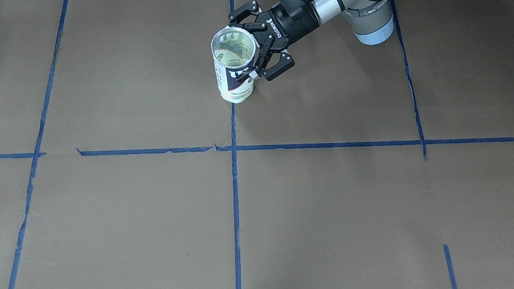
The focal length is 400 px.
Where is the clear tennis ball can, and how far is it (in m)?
(232, 46), 0.752 m
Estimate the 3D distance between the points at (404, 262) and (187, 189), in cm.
43.5
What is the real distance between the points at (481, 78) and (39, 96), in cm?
98.1
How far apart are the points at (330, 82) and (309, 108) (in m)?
0.08
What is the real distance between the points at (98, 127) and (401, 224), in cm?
64.3
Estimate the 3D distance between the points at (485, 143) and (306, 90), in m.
0.40
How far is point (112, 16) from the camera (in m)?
0.95
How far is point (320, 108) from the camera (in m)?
0.88
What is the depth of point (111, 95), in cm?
87.2
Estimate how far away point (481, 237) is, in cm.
78.1
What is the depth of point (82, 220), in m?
0.76
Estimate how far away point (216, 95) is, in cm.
87.8
